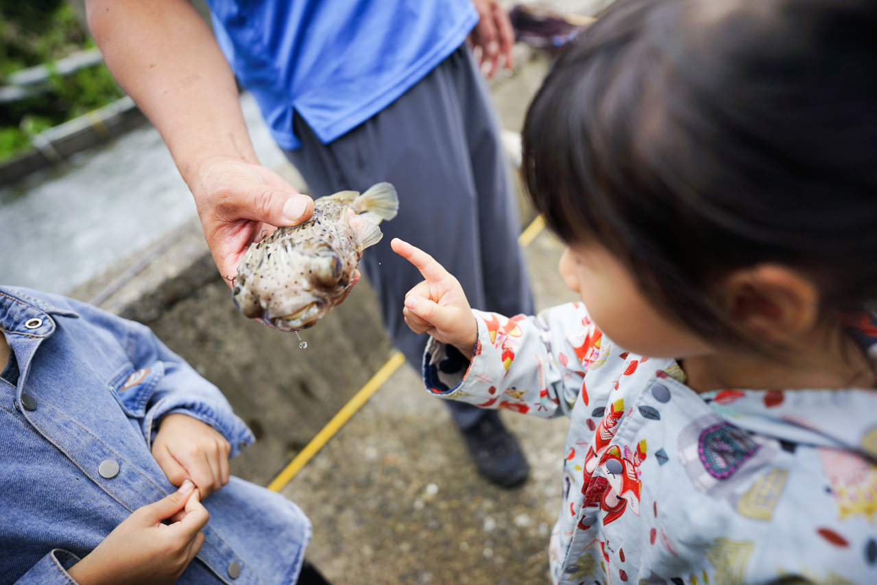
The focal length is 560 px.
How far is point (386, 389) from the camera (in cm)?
162.2
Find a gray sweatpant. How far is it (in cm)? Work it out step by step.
Pixel: (433, 195)
Opposite edges: (407, 93), (483, 411)
Span in the image = sqrt((483 - 407)**2 + (411 - 93)**2) = 327 px
Real span ~ 59.8 cm
Distance = focal length * real span / span in the image = 560 * 59.8 / 327 = 102.4 cm
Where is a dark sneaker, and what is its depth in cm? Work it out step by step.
Pixel: (496, 452)
Opposite edges: (478, 421), (518, 484)
Span in the image = sqrt((518 - 478)**2 + (484 - 421)**2) = 75 px
Real span ~ 17.6 cm
Distance = focal length * real span / span in the image = 560 * 17.6 / 75 = 131.4 cm
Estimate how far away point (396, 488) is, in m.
1.394
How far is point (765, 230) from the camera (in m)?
0.482
